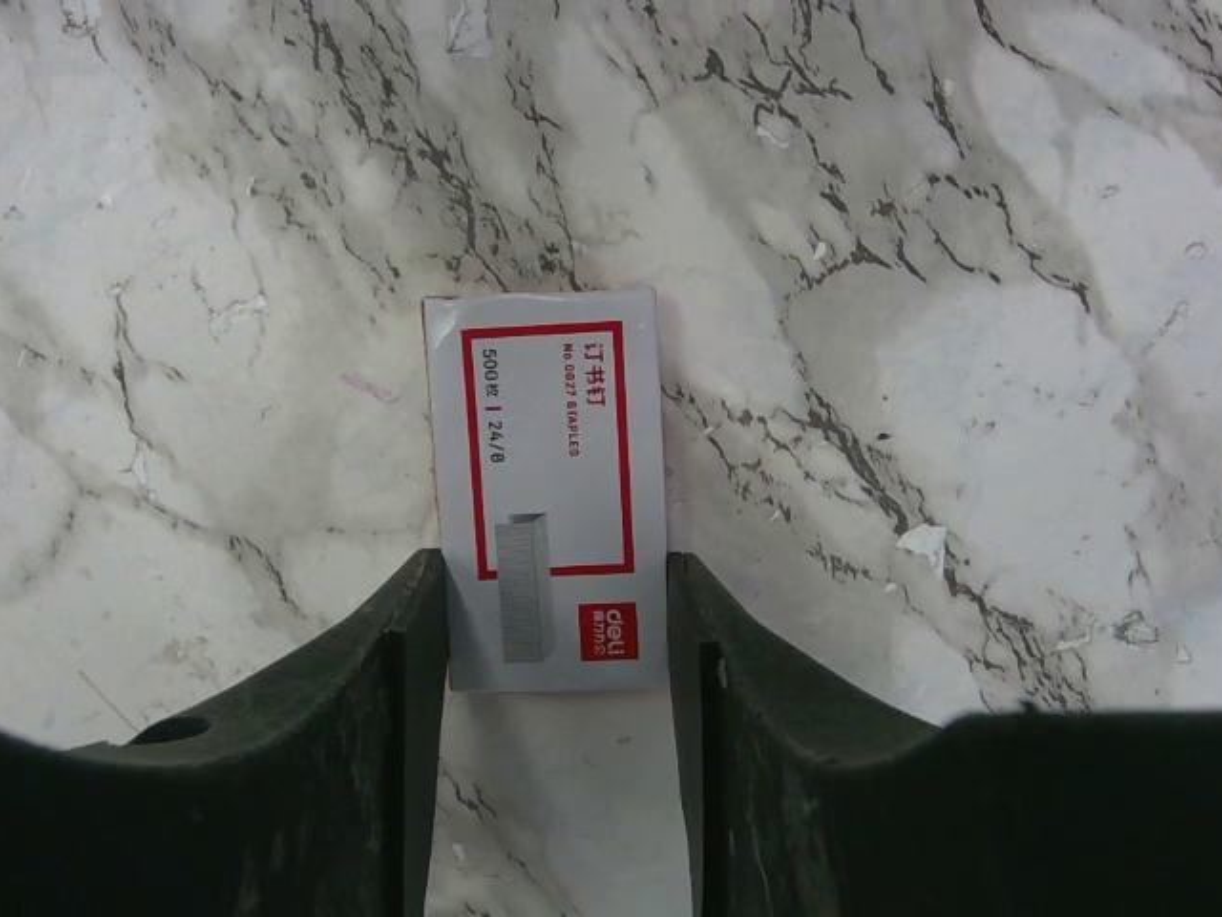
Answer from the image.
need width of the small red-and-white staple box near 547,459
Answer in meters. ~0.040 m
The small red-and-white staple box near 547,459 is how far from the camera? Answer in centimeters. ~14.6 cm
